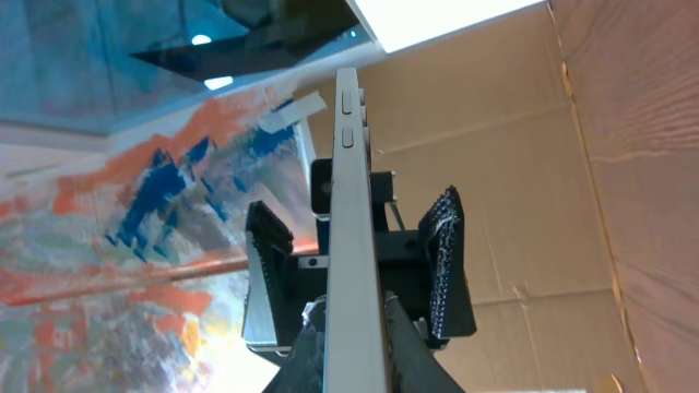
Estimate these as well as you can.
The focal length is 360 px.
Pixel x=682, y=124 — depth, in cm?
39.3 centimeters.
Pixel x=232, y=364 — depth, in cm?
92.9 centimeters.
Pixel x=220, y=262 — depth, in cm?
93.1 centimeters.
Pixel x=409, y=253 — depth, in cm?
21.0 centimeters.
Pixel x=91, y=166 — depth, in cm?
106.1 centimeters.
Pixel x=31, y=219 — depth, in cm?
114.7 centimeters.
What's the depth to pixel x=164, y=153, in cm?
97.9 centimeters.
